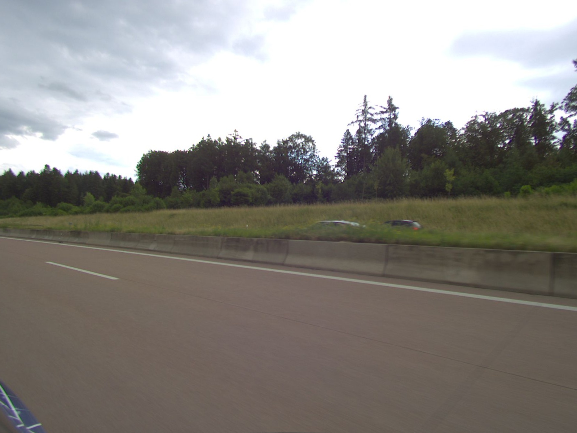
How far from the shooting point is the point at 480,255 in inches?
307

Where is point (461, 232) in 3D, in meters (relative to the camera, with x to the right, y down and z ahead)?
(4.88, 0.43, 10.11)

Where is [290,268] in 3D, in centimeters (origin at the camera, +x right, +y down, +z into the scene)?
(6, 154, 1102)

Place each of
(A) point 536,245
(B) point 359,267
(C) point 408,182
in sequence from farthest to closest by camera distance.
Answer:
(C) point 408,182 → (B) point 359,267 → (A) point 536,245

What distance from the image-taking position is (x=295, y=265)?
11.1 m

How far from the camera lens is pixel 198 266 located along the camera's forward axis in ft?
38.5

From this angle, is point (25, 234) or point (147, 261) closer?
point (147, 261)

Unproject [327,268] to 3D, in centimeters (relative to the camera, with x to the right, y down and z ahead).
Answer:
(112, 144, 1032)

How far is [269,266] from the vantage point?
11.6m

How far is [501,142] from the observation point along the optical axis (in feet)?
261

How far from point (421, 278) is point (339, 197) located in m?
62.9

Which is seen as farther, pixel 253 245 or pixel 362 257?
pixel 253 245

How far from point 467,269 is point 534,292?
130 cm

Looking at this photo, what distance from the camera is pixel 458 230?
10288 mm

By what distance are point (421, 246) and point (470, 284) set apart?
1420 millimetres

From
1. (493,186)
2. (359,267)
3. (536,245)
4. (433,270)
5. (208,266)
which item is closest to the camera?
(536,245)

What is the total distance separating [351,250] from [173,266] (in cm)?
584

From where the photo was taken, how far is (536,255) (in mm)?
7149

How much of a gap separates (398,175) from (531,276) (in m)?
52.8

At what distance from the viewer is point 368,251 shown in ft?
31.7

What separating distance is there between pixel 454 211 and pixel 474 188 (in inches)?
1117

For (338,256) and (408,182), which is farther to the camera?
(408,182)

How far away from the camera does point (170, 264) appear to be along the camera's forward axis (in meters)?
12.3
